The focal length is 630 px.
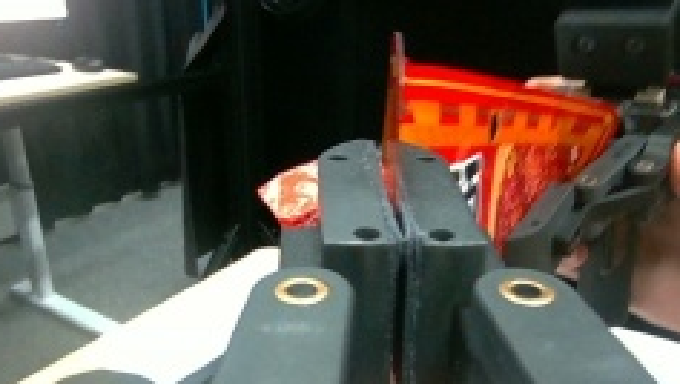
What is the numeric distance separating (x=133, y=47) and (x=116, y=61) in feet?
0.33

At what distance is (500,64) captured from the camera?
1150 mm

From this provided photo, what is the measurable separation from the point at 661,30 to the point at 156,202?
2716mm

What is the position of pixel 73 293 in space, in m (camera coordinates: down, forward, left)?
(0.329, 1.986, 0.862)

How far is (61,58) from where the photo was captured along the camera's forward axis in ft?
7.53

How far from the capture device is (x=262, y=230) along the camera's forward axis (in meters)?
1.68

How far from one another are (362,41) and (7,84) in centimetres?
79.8

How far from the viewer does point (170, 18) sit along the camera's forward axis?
8.806 feet

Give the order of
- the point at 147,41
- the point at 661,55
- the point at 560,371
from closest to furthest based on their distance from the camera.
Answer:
the point at 560,371
the point at 661,55
the point at 147,41

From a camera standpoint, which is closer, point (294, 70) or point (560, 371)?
point (560, 371)

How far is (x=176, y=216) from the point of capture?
2615mm

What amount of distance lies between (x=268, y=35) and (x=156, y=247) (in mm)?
1130

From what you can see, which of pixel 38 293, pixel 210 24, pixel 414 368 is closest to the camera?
pixel 414 368

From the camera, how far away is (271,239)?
167.8 centimetres

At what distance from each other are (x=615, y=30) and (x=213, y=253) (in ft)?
5.10

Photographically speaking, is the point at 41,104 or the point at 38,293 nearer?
the point at 41,104

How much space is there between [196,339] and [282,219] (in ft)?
0.87

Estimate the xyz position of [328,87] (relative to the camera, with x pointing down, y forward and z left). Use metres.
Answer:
(-0.236, 1.425, 0.027)

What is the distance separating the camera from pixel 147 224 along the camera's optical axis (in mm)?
2524

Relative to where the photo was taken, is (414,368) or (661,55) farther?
(661,55)

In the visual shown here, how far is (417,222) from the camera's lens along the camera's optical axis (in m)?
0.09

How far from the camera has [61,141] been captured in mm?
2416

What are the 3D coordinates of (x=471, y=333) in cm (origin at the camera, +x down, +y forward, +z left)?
(1.8, 7.8, -1.7)
